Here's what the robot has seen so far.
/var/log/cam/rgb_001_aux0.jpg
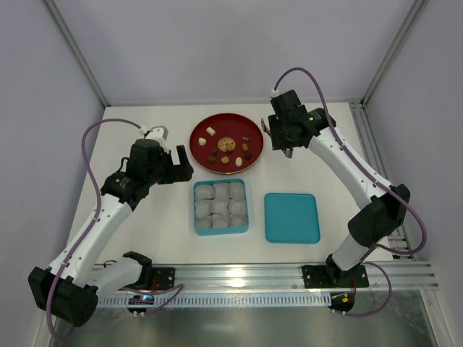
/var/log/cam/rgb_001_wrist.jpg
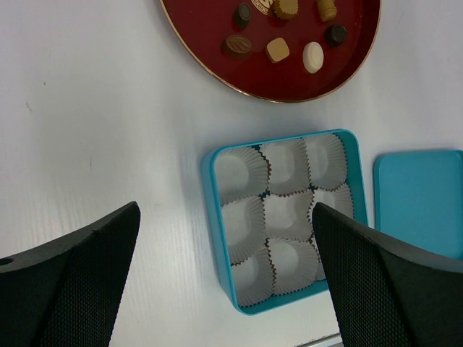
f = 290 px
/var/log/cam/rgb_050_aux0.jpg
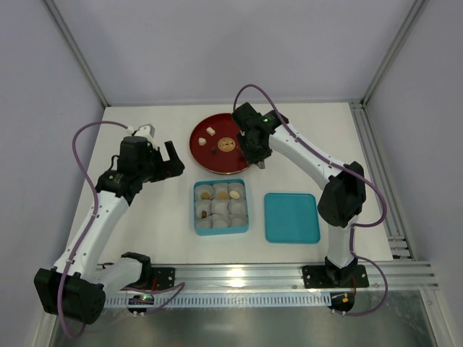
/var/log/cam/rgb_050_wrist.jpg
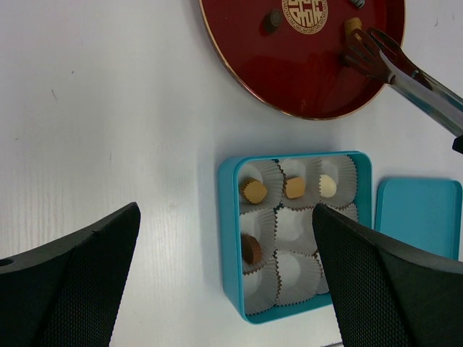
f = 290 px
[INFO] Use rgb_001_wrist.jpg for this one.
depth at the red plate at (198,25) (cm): 32.7
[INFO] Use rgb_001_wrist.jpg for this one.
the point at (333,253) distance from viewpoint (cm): 12.3
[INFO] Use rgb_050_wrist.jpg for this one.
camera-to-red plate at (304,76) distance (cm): 36.7
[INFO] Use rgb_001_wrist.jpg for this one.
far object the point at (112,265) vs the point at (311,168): point at (311,168)
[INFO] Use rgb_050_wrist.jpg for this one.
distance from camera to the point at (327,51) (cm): 37.8
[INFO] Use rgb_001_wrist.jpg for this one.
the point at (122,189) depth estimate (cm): 31.3
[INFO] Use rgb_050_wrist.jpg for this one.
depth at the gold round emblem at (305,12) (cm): 36.5
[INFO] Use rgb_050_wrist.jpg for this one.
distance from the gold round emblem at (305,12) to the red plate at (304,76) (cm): 8.3
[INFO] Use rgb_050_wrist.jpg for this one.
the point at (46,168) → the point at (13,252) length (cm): 8.7
